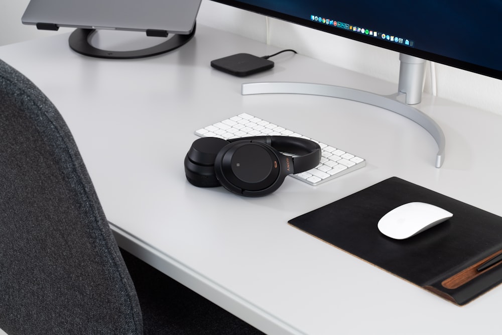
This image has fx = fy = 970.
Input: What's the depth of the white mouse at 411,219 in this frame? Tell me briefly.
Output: Its depth is about 1.30 m.
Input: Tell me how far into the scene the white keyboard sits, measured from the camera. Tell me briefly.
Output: 1.58 m or so.
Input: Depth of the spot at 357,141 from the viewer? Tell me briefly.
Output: Maybe 1.57 m.
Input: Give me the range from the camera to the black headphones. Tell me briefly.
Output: 1.38 m, roughly.
